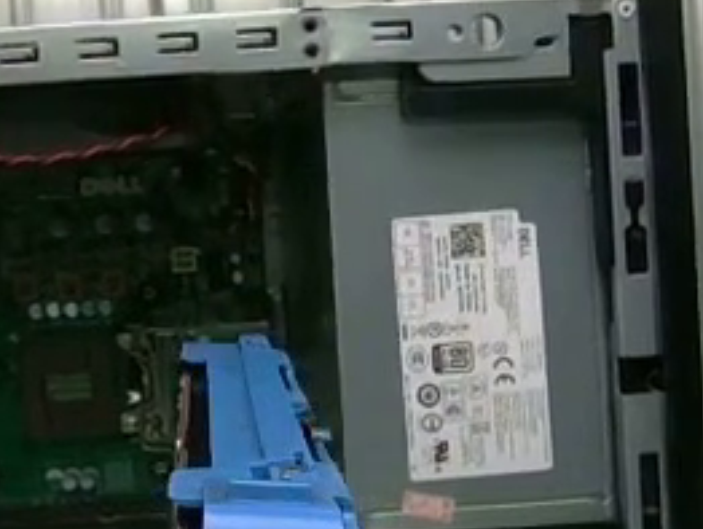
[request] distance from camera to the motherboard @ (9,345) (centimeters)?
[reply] roughly 43.8 cm
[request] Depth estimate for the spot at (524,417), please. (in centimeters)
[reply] roughly 32.7 cm
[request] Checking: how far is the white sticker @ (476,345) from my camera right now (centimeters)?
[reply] roughly 32.3 cm
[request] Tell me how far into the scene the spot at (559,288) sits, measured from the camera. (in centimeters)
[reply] roughly 32.5 cm
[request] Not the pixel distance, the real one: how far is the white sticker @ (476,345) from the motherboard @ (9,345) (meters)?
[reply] roughly 0.214 m
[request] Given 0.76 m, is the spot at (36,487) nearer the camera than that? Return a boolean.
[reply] true
